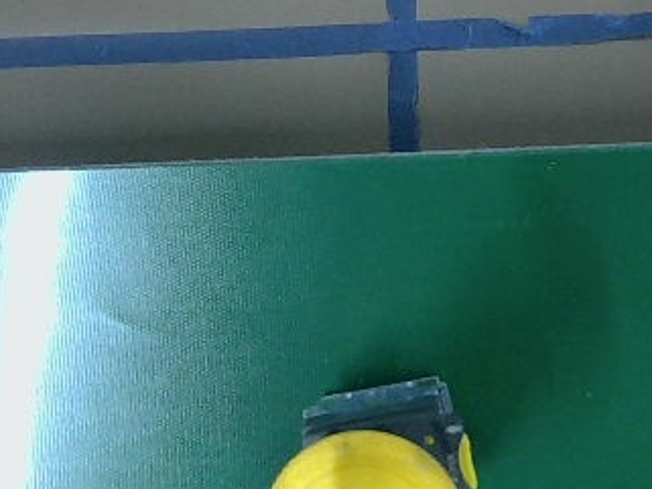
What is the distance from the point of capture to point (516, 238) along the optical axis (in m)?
0.238

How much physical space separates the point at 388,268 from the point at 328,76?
3.74 inches

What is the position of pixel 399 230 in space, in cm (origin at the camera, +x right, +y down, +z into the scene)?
(1.9, -0.4, 24.3)

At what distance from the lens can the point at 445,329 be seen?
0.795ft

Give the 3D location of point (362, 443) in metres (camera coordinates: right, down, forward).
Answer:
(0.008, 0.042, 0.200)

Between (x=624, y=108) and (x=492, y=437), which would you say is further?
(x=624, y=108)

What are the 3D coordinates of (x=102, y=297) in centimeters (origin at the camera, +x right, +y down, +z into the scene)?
(-5.8, 1.4, 25.5)

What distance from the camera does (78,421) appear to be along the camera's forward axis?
0.844ft

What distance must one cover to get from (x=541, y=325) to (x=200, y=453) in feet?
0.315

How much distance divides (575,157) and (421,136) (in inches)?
3.28

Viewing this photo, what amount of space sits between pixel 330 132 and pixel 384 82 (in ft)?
0.081

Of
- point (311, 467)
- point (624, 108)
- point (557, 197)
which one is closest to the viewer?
point (311, 467)

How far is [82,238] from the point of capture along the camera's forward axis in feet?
0.836

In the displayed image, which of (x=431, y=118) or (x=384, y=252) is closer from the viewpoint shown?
(x=384, y=252)

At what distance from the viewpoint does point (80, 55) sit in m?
0.326

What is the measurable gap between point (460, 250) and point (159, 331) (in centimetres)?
8.2

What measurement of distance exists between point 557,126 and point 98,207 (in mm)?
147

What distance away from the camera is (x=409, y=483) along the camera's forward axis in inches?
7.70

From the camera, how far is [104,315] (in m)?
0.255

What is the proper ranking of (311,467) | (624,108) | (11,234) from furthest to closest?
(624,108) > (11,234) > (311,467)

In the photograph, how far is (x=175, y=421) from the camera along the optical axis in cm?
25.4

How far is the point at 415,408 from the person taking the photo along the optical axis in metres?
0.233

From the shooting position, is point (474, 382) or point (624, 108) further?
point (624, 108)
